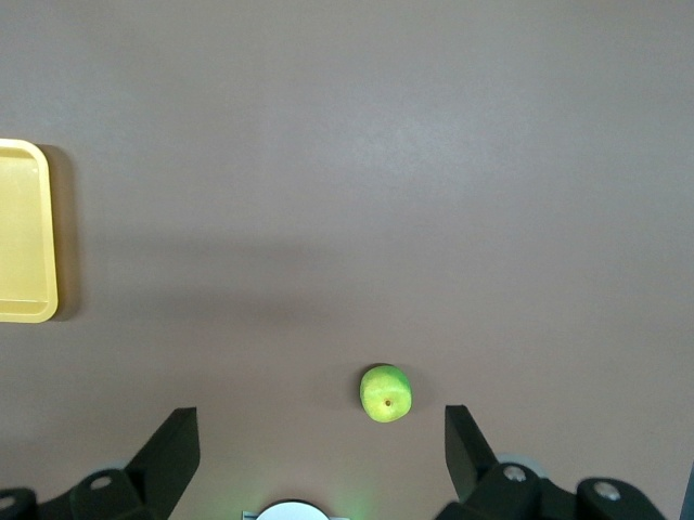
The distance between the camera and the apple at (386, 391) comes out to 61 centimetres.
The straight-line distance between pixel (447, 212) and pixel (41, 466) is 79 centimetres.
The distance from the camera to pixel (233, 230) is 63 centimetres.
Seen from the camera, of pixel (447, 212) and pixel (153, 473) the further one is pixel (447, 212).
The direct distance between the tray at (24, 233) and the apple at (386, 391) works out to 59 centimetres.
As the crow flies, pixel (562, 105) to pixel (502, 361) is 40 centimetres.
